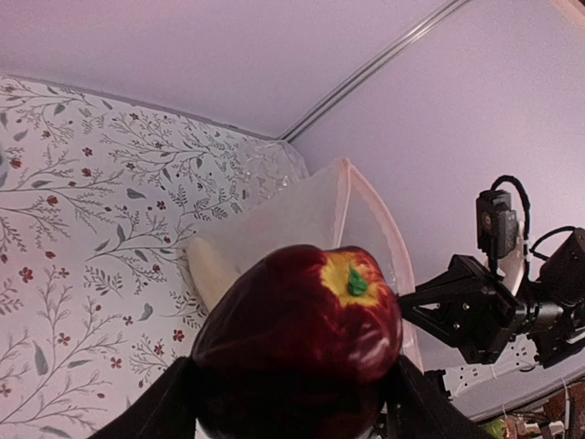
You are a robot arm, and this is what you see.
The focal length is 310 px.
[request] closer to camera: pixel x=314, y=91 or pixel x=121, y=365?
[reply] Pixel x=121, y=365
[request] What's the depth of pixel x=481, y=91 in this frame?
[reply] Around 0.662 metres
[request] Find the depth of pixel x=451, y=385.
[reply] Around 0.493 metres
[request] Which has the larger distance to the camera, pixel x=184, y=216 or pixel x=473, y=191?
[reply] Pixel x=473, y=191
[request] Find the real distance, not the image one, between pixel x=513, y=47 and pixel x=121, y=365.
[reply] Around 1.040 metres
